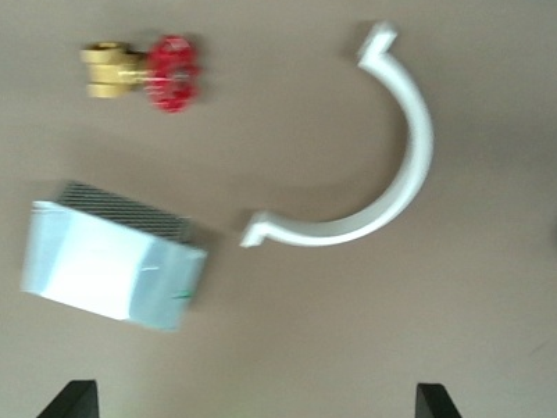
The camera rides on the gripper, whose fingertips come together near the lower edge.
Relative to where the hand is now, is the valve located at (167,71) left or right?
A) left
B) right
A
How far in front of the tool tip does the white hook sit along the gripper's axis, ignoring sideways offset?
A) 21 cm
B) 13 cm
A
Where do I need to move, side to side and up and down, to be pointing at the white hook?
A) left 7 cm and up 14 cm
B) left 7 cm and down 14 cm
C) right 7 cm and down 14 cm
D) right 7 cm and up 14 cm
D
